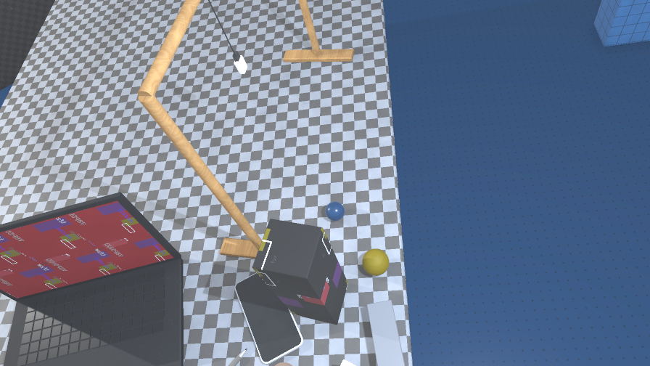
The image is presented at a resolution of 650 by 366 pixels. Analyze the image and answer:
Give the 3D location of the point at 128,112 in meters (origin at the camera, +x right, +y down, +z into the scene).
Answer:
(-0.458, -0.165, 1.083)

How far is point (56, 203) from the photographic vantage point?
0.978 m

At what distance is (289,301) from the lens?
26.57 inches

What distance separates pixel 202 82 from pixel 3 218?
510 mm

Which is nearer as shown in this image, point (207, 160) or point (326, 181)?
point (326, 181)

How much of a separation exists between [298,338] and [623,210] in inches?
51.22

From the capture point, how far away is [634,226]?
1484 mm

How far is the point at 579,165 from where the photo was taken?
1635 mm

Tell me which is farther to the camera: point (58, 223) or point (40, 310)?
point (40, 310)

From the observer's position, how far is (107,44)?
1.243 metres

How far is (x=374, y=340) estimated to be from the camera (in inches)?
26.29

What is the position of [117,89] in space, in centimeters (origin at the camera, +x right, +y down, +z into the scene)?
(-50.7, -22.7, 113.5)

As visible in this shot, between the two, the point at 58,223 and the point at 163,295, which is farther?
the point at 163,295

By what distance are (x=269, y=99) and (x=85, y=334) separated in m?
0.569

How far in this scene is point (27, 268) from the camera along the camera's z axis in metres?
0.781

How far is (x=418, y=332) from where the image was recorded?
57.03 inches

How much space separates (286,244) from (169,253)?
0.322 meters

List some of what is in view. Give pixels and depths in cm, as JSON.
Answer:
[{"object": "plug", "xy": [239, 62], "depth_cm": 67.6}, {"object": "laptop", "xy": [92, 287], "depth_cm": 83.5}, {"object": "ball", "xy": [375, 261], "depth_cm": 72.2}, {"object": "phone", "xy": [268, 319], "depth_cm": 74.2}]
